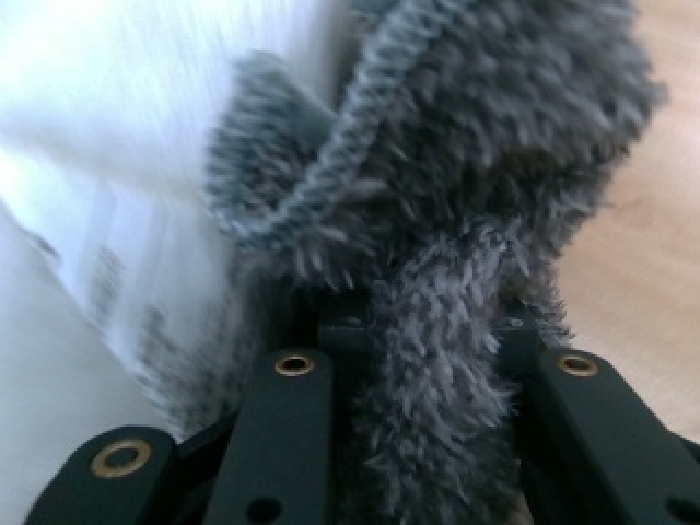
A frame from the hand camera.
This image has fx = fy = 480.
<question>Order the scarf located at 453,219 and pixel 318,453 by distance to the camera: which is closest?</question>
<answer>Pixel 318,453</answer>
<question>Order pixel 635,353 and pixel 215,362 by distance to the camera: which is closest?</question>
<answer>Pixel 215,362</answer>
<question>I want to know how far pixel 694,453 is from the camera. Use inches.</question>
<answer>2.4 inches</answer>
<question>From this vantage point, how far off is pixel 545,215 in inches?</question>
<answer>3.0 inches</answer>
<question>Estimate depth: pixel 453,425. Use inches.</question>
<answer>2.8 inches</answer>
